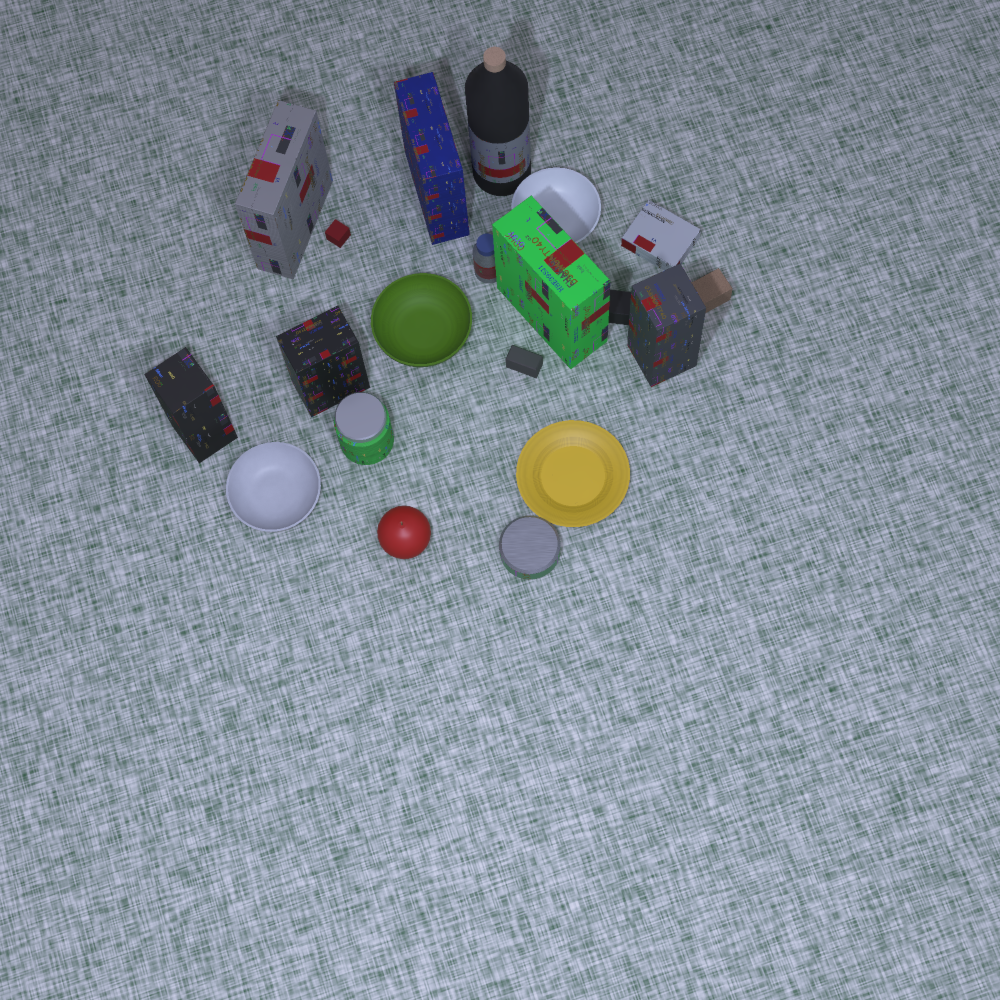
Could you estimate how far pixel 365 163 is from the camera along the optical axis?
2850 mm

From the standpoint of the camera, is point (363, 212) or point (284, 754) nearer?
point (284, 754)

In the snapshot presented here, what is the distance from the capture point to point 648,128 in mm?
2854

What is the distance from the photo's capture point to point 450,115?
2872mm

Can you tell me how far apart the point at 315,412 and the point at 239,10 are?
0.694 metres

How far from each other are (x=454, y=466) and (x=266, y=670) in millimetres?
391

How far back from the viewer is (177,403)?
2.523m

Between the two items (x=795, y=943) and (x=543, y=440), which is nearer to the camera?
(x=795, y=943)

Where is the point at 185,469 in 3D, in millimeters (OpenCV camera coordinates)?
(-448, -43, 2698)

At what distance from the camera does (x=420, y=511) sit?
2.619 meters

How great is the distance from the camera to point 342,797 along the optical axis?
2537 mm

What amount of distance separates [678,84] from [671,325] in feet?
1.725

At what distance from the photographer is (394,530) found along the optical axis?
2587mm

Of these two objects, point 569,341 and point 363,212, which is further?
point 363,212

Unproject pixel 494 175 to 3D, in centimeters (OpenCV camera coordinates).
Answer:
(-0.8, -47.4, 276.6)

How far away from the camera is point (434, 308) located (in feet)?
9.065

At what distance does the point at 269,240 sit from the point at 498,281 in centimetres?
33.4
